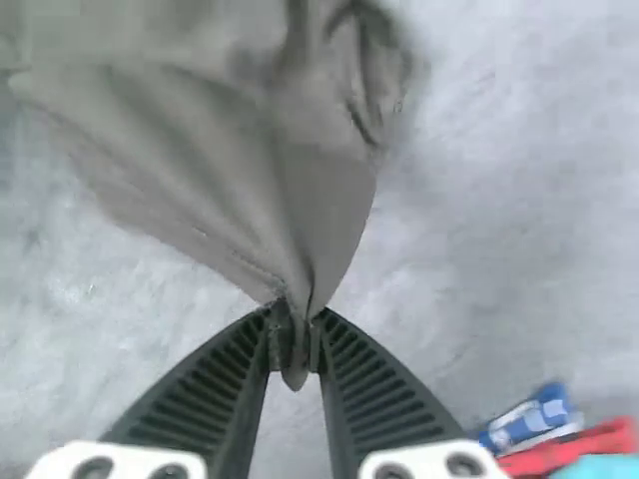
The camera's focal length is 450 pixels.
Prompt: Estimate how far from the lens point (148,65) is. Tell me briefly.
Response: Approximately 211 mm.

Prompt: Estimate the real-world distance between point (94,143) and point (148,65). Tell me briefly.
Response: That's roughly 44 mm.

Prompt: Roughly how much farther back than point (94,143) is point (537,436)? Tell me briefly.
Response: By about 75 mm.

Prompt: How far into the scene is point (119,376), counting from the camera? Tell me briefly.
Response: Roughly 258 mm.

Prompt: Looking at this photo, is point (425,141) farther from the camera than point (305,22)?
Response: Yep

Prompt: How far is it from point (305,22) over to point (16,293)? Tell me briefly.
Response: Close to 206 mm.

